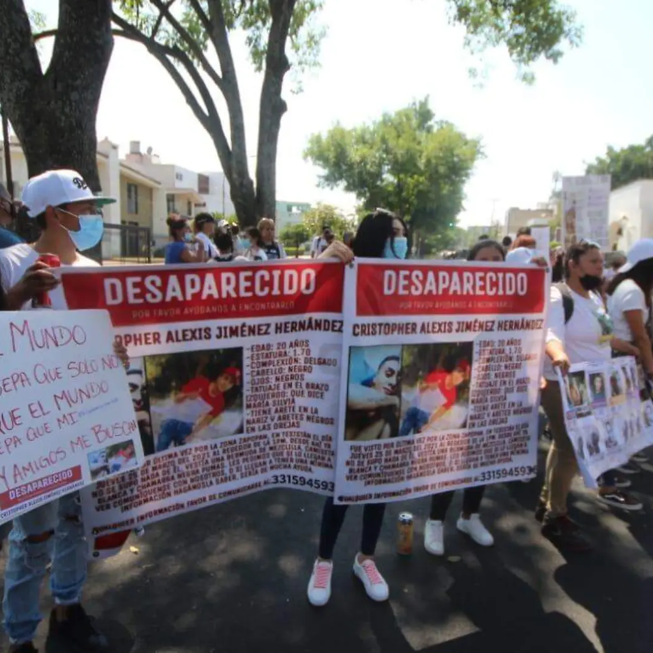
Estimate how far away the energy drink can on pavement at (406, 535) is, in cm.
349.8
